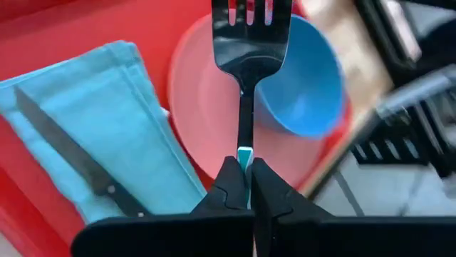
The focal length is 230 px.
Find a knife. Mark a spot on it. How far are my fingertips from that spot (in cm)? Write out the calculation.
Where the fingertips would meet: pixel (251, 171), depth ~ 11.0 cm
Knife: pixel (71, 157), depth ~ 23.0 cm
Ahead = object depth - fingertip depth = 23.0 - 11.0 = 12.0 cm
Right of the fingertips ~ -17.0 cm
Down from the fingertips ~ 0.8 cm
Total distance = sqrt(ahead**2 + right**2 + down**2) = sqrt(12.0**2 + (-17.0)**2 + 0.8**2) = 20.8 cm
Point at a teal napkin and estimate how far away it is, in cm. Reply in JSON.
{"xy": [107, 135], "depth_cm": 24.9}
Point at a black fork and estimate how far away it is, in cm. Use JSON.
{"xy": [249, 49], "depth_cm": 10.5}
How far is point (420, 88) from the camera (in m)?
0.426
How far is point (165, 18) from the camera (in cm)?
29.8
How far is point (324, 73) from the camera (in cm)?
33.6
